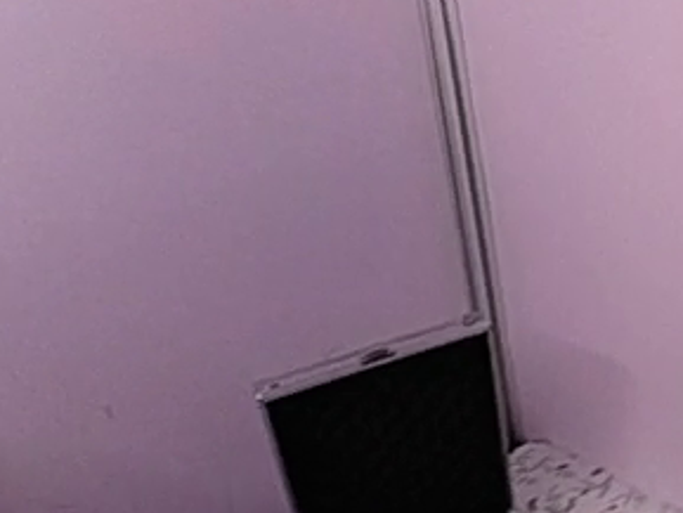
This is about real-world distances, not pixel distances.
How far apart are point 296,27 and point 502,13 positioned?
20.6 centimetres

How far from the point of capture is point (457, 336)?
66.2 cm

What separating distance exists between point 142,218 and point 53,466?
26.0cm

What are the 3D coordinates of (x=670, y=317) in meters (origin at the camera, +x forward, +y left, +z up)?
(0.677, -0.293, -0.052)

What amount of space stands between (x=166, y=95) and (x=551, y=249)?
1.363 ft

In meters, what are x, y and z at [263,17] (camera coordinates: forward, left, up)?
(0.787, 0.082, 0.238)

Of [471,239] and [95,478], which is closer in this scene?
[95,478]

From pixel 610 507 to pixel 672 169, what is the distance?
35.4cm

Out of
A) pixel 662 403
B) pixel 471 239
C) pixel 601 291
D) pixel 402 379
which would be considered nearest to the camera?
pixel 402 379

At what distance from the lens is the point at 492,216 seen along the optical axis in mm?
896

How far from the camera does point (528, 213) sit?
2.728ft

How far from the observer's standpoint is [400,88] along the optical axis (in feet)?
2.829

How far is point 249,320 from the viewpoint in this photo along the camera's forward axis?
32.61 inches

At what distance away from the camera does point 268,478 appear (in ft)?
2.821

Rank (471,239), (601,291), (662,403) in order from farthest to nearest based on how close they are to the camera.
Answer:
(471,239), (601,291), (662,403)

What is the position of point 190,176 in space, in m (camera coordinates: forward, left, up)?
(0.781, 0.148, 0.079)

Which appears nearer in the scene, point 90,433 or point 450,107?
point 90,433

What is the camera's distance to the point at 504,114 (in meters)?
0.824

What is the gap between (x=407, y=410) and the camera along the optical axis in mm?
671

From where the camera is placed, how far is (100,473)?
2.562ft

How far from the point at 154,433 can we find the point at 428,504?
291 mm

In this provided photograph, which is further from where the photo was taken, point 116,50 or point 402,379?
point 116,50

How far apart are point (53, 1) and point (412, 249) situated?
0.464 m
